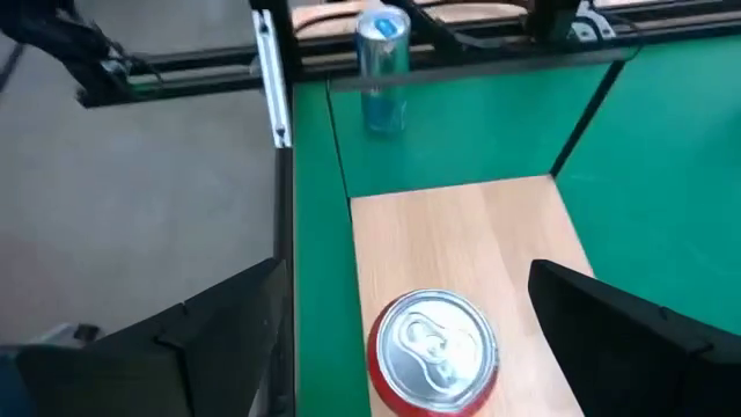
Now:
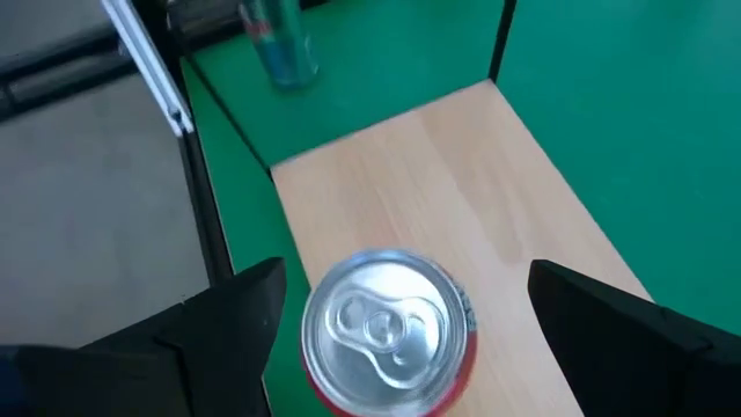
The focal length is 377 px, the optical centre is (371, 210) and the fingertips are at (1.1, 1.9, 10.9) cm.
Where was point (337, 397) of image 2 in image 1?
[396, 388]
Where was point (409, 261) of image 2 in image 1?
[461, 304]
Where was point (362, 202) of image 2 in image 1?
[420, 246]
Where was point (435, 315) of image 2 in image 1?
[474, 346]
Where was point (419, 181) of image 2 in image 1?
[470, 242]
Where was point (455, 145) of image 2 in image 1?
[507, 222]
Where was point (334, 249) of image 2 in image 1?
[388, 275]
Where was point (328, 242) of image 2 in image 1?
[385, 269]
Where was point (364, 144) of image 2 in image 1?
[432, 200]
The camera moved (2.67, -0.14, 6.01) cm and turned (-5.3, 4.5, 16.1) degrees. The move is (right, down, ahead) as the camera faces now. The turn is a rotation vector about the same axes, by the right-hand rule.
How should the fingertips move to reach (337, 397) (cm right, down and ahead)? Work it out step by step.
Same point in image 1: (396, 388)
Lens distortion: small
Corrected for the turn = (396, 388) rotated by (5.3, -4.5, -16.1) degrees = (408, 337)
Parallax in x = 408 - 337 = 71 px
Pixels from centre = 408 - 371 = 37 px
Depth = (focal length · move right - pixels from centre · move ahead) / parallax = (377 · 2.67 - 37 · 6.01) / 71 = (1006.59 - 222.37) / 71 = 784.22 / 71 = 11.0 cm
Right of the camera = (x - centre x) · depth / focal length = (337 - 371) · 11.0 / 377 = -1.0 cm
Down from the camera = (y - centre y) · depth / focal length = (397 - 210) · 11.0 / 377 = 5.5 cm
Offset = (right, down, depth) - fingertips = (-1.0, 5.5, 11.0) - (1.1, 1.9, 10.9) = (-2.1, 3.6, 0.1) cm
Between the fingers? no
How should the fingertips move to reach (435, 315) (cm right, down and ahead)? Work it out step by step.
Same point in image 1: (474, 346)
Lens distortion: small
Corrected for the turn = (474, 346) rotated by (5.3, -4.5, -16.1) degrees = (468, 278)
Parallax in y = 278 - 315 = -37 px
Pixels from centre = 278 - 210 = 68 px
Depth = (focal length · move down - pixels from centre · move ahead) / parallax = (377 · (-0.14) - 68 · 6.01) / (-37) = (-52.78 - 408.68) / (-37) = -461.46 / (-37) = 12.5 cm
Right of the camera = (x - centre x) · depth / focal length = (435 - 371) · 12.5 / 377 = 2.1 cm
Down from the camera = (y - centre y) · depth / focal length = (315 - 210) · 12.5 / 377 = 3.5 cm
Offset = (right, down, depth) - fingertips = (2.1, 3.5, 12.5) - (1.1, 1.9, 10.9) = (1.0, 1.6, 1.6) cm
Between the fingers? no
